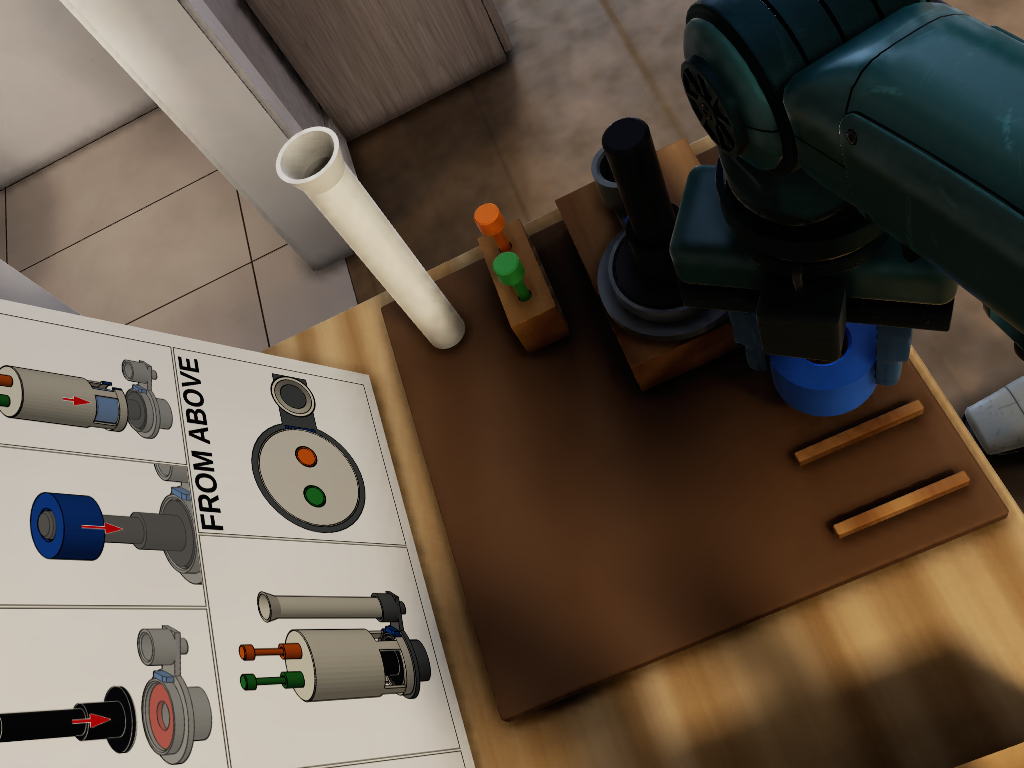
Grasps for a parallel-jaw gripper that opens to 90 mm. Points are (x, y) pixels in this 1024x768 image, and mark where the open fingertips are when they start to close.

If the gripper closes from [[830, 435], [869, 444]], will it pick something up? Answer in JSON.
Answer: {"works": false, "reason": "too_narrow"}

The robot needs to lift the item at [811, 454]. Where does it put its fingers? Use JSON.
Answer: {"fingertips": [[844, 414], [871, 459]]}

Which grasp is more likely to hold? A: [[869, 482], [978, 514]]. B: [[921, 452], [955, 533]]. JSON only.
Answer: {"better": "B", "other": "slips"}

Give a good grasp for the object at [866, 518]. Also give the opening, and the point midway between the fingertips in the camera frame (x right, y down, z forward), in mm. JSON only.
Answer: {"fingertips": [[886, 482], [915, 532]], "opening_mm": 29, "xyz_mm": [198, 63, 478]}

